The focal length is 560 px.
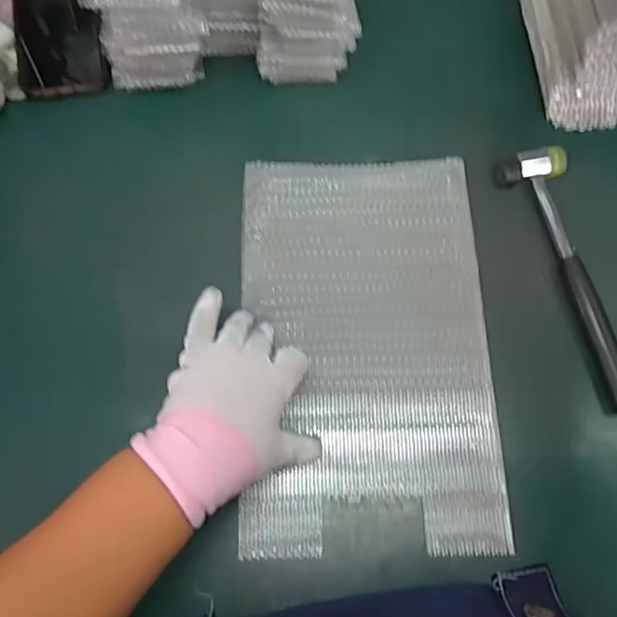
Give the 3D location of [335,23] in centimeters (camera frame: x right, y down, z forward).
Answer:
(2.2, -23.9, 46.6)

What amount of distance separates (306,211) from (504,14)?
1.009 feet

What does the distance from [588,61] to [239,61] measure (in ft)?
1.044

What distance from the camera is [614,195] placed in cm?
50.6

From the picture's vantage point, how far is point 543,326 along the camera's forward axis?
1.705 feet

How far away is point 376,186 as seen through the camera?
1.650 feet

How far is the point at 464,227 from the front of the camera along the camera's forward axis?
481 mm

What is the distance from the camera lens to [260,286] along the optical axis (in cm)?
46.8

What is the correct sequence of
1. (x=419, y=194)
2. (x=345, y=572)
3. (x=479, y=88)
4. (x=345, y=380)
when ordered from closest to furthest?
(x=345, y=572), (x=345, y=380), (x=419, y=194), (x=479, y=88)

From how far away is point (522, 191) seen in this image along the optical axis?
0.518 meters

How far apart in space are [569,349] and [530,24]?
0.327 m

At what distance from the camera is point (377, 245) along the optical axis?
18.90 inches

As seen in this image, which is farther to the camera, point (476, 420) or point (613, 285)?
point (613, 285)

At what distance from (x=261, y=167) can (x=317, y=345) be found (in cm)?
17.6

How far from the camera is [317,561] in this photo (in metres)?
0.405

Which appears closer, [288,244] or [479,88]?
[288,244]

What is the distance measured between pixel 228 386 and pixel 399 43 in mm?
402

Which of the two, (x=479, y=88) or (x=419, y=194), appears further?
(x=479, y=88)

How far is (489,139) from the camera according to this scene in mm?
564

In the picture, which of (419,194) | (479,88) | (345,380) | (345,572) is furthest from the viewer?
(479,88)

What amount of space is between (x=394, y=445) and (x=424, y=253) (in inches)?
6.40

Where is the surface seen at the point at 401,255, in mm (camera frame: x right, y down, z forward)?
(79, -45, 476)

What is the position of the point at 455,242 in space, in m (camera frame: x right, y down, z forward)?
(0.125, -0.056, 0.475)
